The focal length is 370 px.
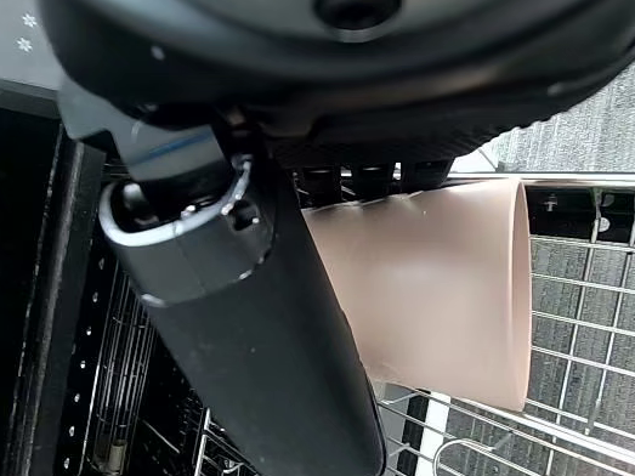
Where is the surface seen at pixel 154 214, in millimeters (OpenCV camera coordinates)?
(-26, -4, 60)

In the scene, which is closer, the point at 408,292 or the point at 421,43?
the point at 421,43

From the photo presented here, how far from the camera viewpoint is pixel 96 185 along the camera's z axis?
16.3 centimetres

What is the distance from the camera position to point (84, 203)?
16.0cm

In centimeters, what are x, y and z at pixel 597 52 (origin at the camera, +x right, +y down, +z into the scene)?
(3.7, -2.4, 4.9)

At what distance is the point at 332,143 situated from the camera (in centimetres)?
6.8

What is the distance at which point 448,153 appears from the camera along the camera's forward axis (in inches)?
3.19

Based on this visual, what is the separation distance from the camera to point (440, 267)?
111 millimetres

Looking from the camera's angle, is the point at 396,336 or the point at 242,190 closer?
the point at 242,190

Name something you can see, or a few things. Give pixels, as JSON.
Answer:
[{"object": "cup", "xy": [446, 295]}]

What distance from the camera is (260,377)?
2.56 inches

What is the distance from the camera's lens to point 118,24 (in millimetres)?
43

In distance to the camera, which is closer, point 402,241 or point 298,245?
point 298,245

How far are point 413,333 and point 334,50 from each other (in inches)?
3.54

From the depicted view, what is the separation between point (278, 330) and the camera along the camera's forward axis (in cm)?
6.3

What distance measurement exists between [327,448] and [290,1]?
0.258 feet

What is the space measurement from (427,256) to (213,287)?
0.07 meters
